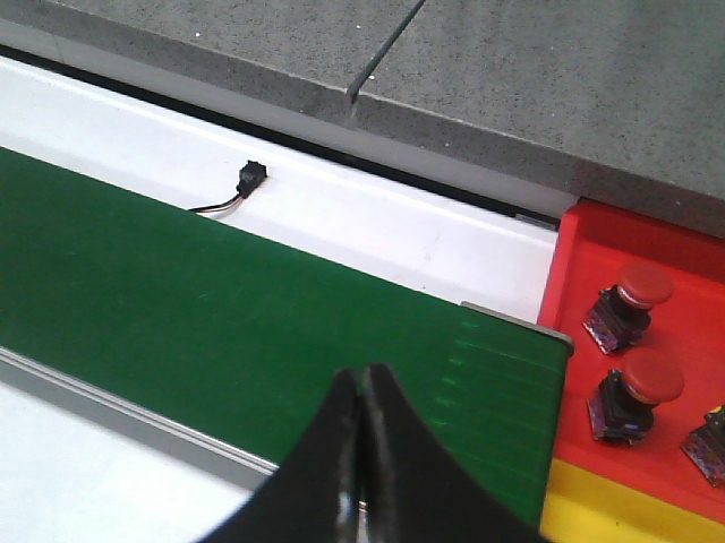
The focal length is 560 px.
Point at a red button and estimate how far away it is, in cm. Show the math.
Position in the image: (653, 378)
Edges: (622, 375), (682, 375)
Apparent size = 682 - 622 = 60 px
Real size ≈ 3.6 cm
Depth = focal length × real size / apparent size = 560 × 3.6 / 60 = 33.6 cm
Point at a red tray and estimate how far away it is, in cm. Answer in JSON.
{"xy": [600, 236], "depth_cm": 51.2}
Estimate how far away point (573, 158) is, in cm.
46.1
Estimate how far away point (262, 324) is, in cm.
37.0
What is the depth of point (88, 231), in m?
0.414
